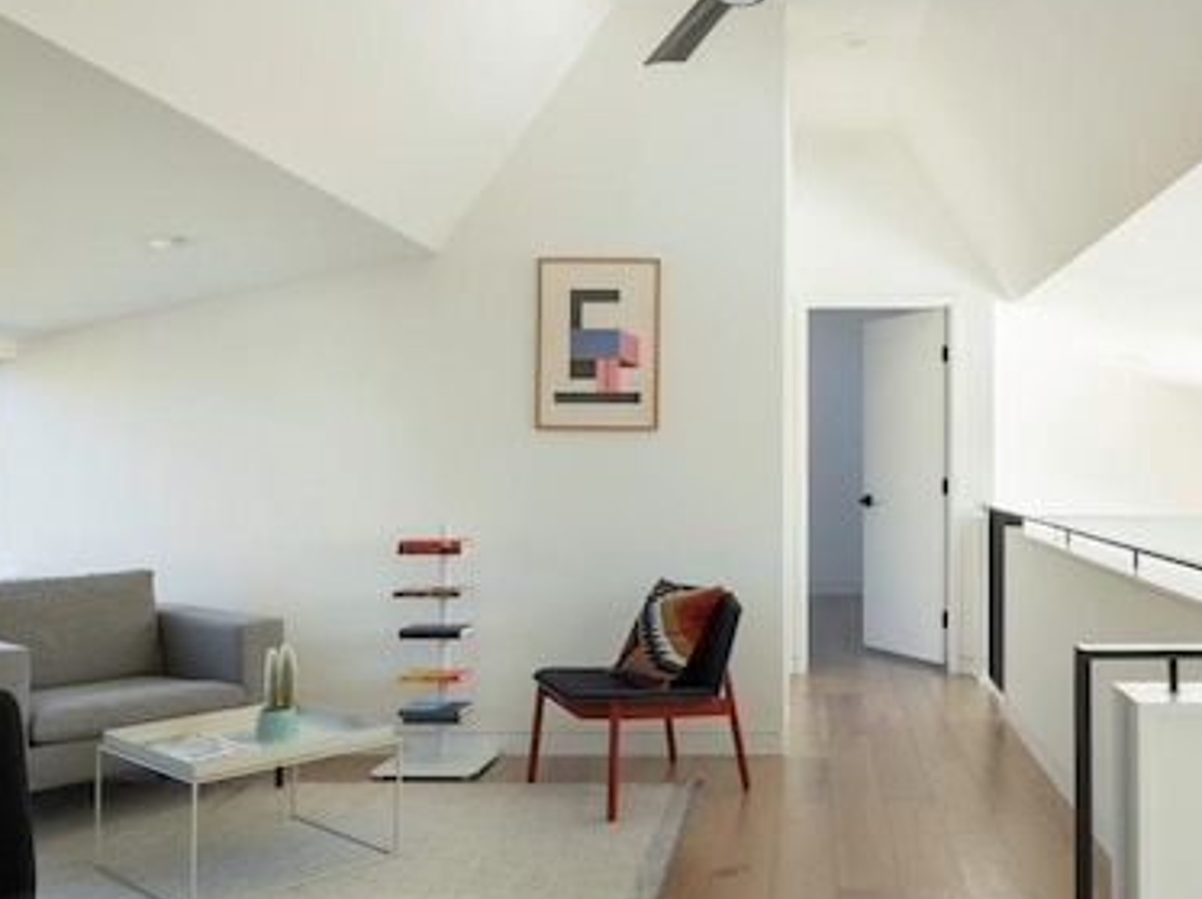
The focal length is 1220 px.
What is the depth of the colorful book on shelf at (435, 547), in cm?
485.2
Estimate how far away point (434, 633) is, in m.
4.770
